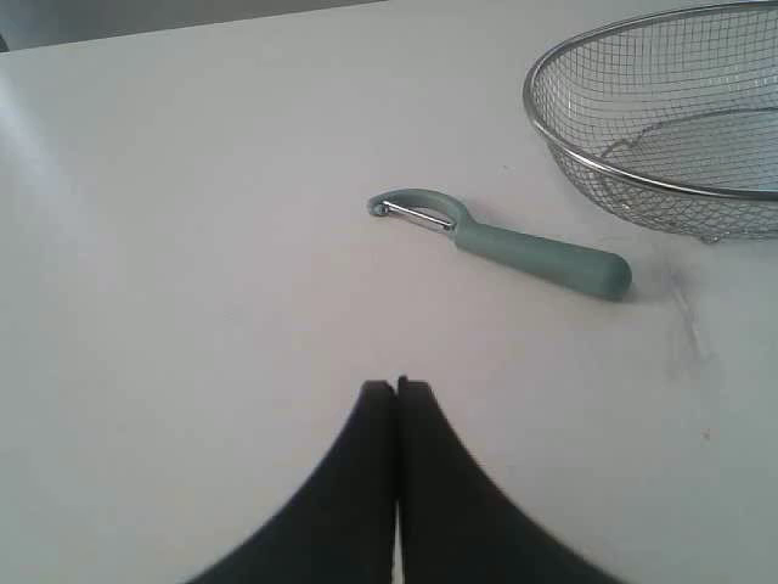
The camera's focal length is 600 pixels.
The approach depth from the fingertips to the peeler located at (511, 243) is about 0.207 m.
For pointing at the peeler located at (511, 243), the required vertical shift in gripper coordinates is down.
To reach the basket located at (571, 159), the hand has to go right.
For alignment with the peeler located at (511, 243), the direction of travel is right.
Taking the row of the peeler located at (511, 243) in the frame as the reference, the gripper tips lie below it.
